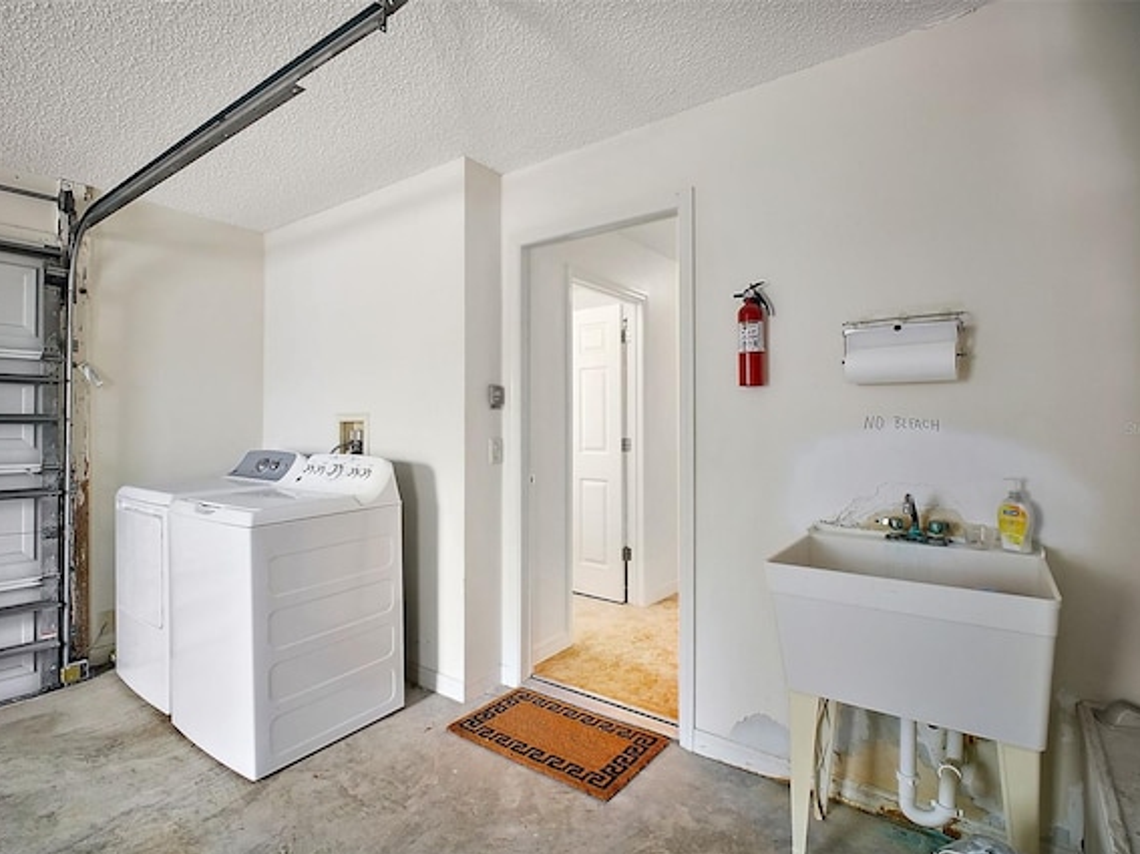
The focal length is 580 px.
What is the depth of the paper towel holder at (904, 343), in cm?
170.2
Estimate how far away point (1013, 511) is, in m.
1.543
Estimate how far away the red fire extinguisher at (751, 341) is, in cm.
198.1
